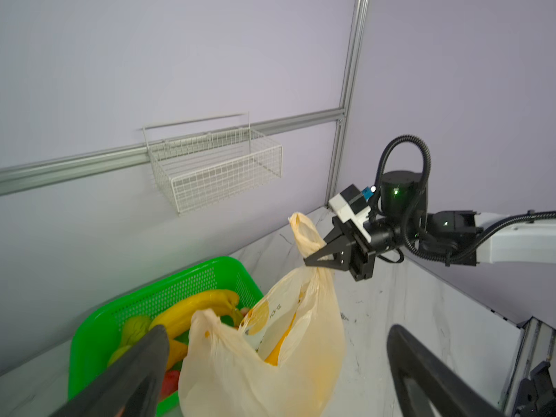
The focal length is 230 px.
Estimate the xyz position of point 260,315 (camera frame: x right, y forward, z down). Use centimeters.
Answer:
(-2.9, 38.3, 16.2)

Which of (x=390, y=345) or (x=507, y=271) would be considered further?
(x=507, y=271)

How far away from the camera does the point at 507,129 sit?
1.885 ft

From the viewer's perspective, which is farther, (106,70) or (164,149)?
(164,149)

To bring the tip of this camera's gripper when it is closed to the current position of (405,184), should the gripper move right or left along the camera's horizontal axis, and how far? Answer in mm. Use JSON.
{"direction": "right", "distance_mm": 193}

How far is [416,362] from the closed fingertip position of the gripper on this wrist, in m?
0.049

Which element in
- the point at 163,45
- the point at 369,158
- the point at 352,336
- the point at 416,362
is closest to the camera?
the point at 416,362

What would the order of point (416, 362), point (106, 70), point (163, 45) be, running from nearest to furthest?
point (416, 362) < point (106, 70) < point (163, 45)

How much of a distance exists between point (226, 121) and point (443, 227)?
522 mm

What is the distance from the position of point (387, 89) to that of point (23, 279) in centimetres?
104.2

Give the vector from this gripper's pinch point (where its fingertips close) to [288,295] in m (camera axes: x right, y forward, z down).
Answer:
(0.018, 0.314, 0.092)

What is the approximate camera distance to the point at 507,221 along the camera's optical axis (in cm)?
31.4

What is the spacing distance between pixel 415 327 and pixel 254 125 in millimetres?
670

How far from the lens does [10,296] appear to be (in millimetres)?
477

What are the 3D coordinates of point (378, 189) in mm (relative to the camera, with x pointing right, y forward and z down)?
(151, 351, -26)

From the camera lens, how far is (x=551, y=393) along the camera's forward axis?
1.302ft

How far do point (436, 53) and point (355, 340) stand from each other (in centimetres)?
74.6

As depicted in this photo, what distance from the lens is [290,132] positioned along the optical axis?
78.7 centimetres

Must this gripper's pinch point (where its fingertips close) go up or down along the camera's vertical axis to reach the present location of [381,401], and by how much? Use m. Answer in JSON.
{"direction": "down", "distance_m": 0.325}

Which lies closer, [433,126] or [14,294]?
[14,294]

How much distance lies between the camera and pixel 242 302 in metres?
0.634

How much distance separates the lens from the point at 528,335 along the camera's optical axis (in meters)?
0.610

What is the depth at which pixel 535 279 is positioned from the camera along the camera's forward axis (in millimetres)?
625

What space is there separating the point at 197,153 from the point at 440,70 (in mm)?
694

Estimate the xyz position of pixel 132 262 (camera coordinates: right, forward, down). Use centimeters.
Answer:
(-37.8, 61.4, 13.1)

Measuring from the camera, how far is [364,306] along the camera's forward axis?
2.178 ft

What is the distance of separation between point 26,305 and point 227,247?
47.8 centimetres
